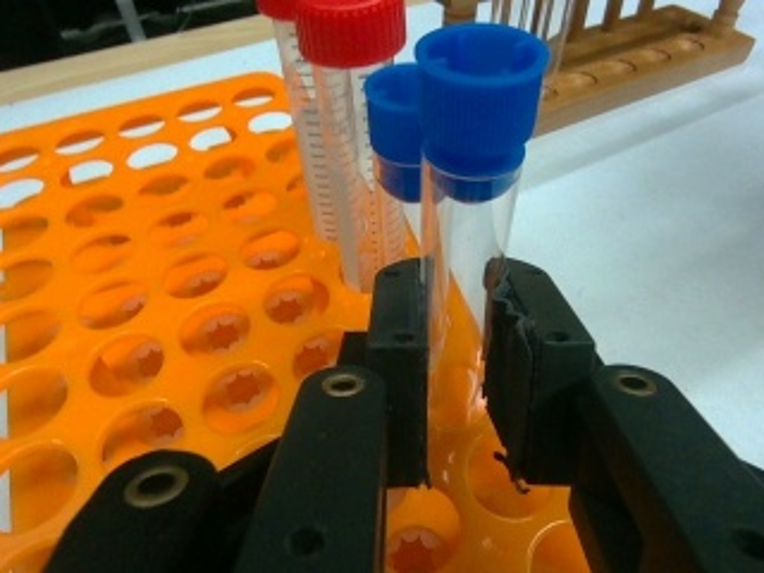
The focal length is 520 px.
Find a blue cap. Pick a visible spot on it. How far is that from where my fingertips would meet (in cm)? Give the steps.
Where the fingertips would meet: at (452, 321), depth ≈ 11.4 cm
Blue cap: at (392, 82), depth ≈ 7.6 cm
Ahead = object depth − fingertip depth = 7.6 − 11.4 = -3.8 cm
Right of the fingertips ≈ -1.2 cm
Down from the fingertips ≈ -3.8 cm
Total distance = √(ahead² + right² + down²) = √((-3.8)² + (-1.2)² + (-3.8)²) = 5.5 cm
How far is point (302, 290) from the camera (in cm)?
14.8
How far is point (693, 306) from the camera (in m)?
0.202
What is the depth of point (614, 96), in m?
0.292
